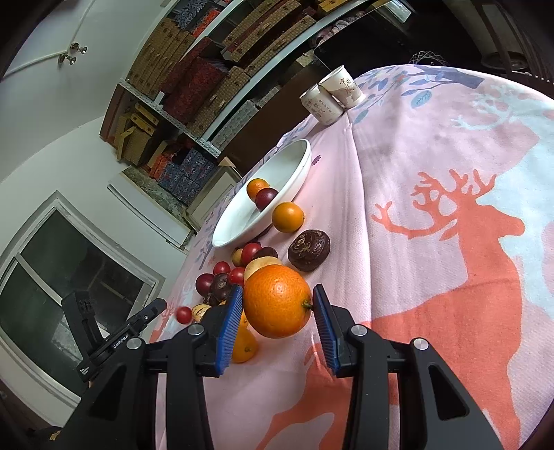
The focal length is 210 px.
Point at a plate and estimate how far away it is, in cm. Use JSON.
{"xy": [285, 171], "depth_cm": 41.4}
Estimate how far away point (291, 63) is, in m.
0.984
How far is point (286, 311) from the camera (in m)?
0.109
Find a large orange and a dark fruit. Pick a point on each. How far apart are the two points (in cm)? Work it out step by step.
Large orange: at (276, 296), depth ≈ 11.0 cm
Dark fruit: at (264, 197), depth ≈ 29.7 cm
Difference in the image plane ≈ 8.8 cm
Depth difference = 29.7 - 11.0 = 18.7 cm
Straight-line distance = √(difference in the image plane² + depth difference²) = √(8.8² + 18.7²) = 20.7 cm
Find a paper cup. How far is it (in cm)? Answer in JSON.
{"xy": [339, 83], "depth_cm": 33.5}
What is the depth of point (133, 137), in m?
1.296
